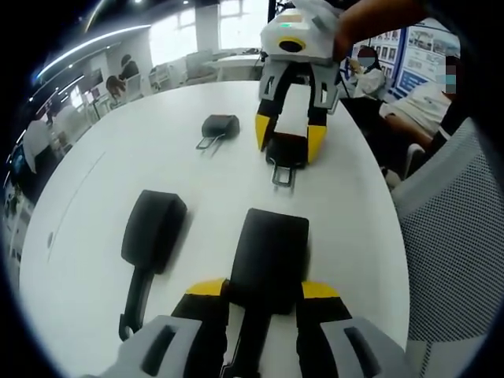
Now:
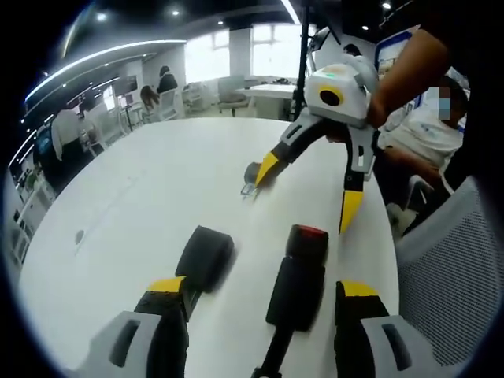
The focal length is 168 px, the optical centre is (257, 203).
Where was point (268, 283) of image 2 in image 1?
[233, 250]
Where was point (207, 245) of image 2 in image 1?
[151, 213]
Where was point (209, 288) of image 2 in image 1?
[162, 267]
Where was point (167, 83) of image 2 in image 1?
[130, 69]
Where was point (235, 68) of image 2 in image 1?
[202, 44]
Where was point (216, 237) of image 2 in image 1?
[162, 199]
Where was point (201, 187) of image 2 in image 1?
[156, 151]
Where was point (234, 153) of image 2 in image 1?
[194, 113]
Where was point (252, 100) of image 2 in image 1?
[221, 72]
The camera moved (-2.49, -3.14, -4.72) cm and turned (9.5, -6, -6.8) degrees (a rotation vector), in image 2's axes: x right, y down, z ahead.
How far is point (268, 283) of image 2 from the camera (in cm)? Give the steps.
In image 1: (233, 250)
Lens distortion: too large to triangulate
Depth by eye ≈ 18.3 cm
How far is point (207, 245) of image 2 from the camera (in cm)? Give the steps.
In image 1: (151, 213)
Lens distortion: too large to triangulate
Depth by eye ≈ 18.9 cm
